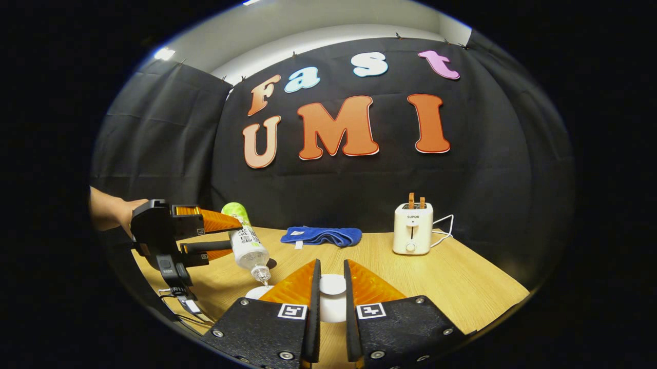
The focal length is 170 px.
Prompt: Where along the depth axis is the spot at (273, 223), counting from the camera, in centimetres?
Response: 77.8 cm

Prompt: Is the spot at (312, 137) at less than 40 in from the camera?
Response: yes

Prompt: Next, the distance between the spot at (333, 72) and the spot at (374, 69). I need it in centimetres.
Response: 20.3 cm

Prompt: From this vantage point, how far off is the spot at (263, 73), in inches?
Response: 31.5 in

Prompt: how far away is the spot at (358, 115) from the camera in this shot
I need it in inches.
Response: 22.9 in

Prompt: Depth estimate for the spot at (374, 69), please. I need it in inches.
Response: 20.8 in

